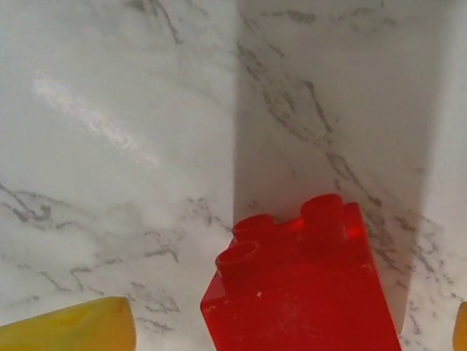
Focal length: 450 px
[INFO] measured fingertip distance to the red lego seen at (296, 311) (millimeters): 15
